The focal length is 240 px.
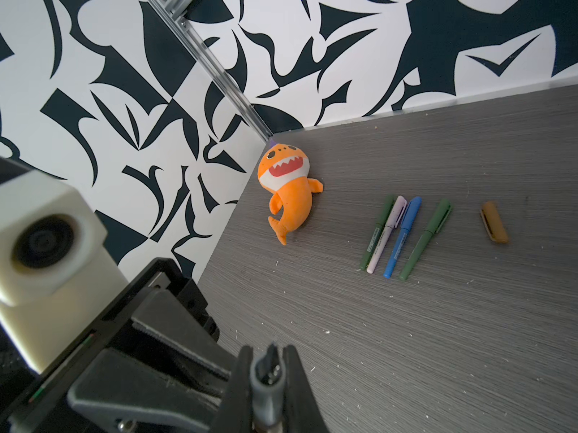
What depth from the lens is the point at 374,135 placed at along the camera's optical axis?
22.21 inches

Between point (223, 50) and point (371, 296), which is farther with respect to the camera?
point (223, 50)

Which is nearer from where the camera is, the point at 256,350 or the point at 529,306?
the point at 529,306

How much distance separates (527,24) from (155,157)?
741 mm

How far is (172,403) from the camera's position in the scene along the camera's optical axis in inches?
3.58

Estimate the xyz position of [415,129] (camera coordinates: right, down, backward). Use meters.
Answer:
(0.250, -0.162, -0.510)

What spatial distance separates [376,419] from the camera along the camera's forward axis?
0.32 metres

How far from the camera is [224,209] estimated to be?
781 millimetres

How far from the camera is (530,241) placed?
0.33 metres

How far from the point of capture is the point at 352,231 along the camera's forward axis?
0.48m

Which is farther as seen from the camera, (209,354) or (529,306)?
(529,306)

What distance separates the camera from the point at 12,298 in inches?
2.90

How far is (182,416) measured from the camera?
8.8 centimetres

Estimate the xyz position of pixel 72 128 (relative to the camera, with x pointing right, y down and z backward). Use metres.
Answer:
(-0.461, -0.177, -0.478)

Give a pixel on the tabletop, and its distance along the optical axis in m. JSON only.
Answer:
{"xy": [461, 337], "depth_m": 0.320}

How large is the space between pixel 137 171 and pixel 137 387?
607mm

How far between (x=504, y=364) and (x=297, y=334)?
0.880ft

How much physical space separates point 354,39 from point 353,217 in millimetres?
332
